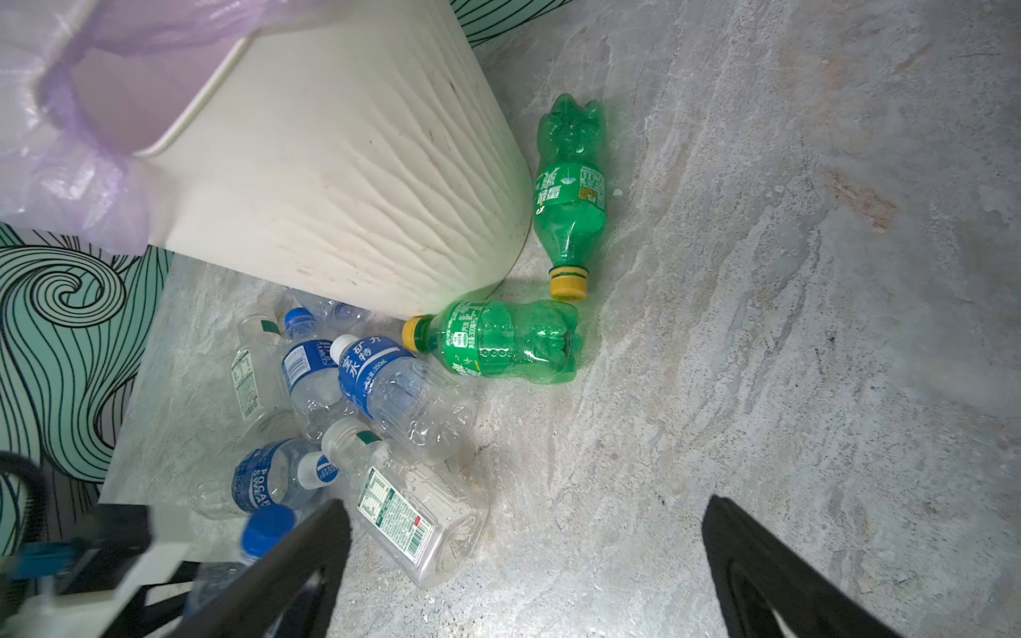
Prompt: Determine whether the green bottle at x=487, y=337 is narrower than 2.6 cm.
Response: no

